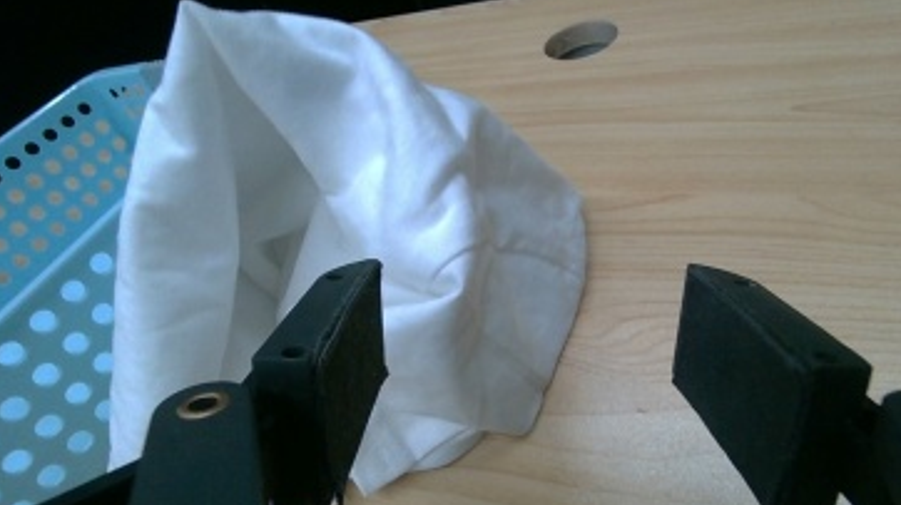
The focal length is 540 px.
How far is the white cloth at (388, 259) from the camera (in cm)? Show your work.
Actual size ~ 15.7 cm
Edge pixels: (120, 230), (582, 280)
Size in the image = sqrt((582 - 120)**2 + (280 - 230)**2) = 465 px
Depth = focal length * actual size / size in the image = 540 * 15.7 / 465 = 18.2 cm
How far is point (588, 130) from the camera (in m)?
0.297
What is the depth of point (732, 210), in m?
0.229
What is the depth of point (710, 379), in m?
0.088
